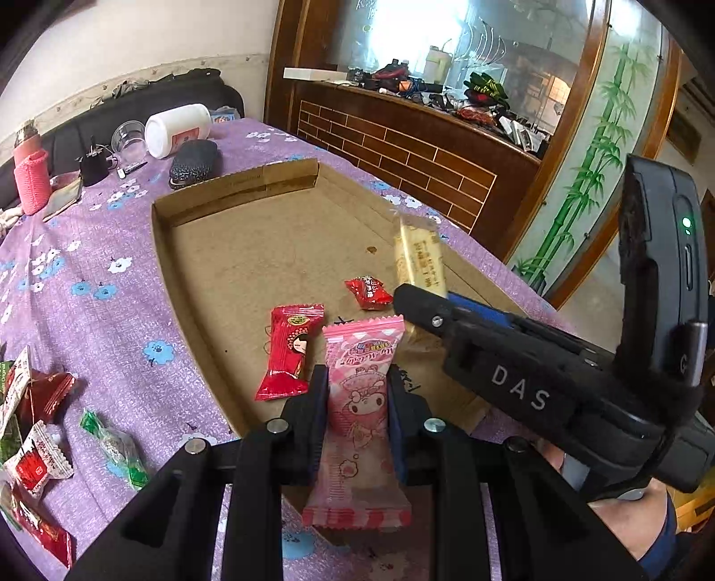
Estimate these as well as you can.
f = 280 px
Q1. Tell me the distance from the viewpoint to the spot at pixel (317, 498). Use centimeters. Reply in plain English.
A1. The range from the camera to the spot at pixel (317, 498) is 8.1cm.

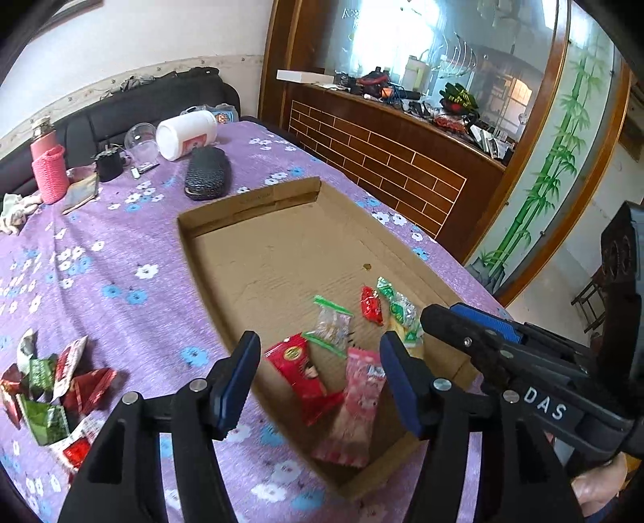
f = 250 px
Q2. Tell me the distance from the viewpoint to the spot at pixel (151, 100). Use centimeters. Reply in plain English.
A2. The range from the camera to the spot at pixel (151, 100) is 86.4cm.

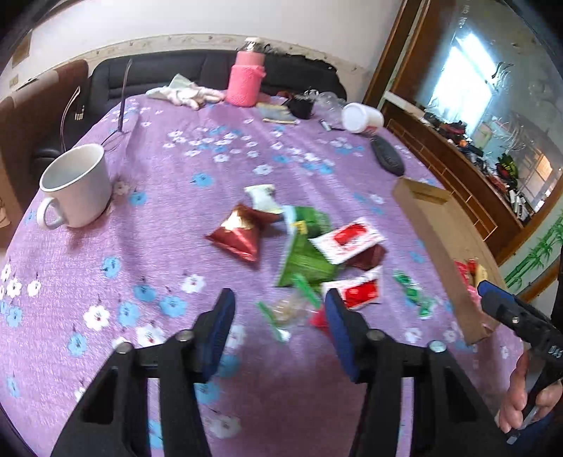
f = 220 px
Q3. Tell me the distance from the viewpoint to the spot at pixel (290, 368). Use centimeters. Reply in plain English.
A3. The range from the camera to the spot at pixel (290, 368) is 14.5cm.

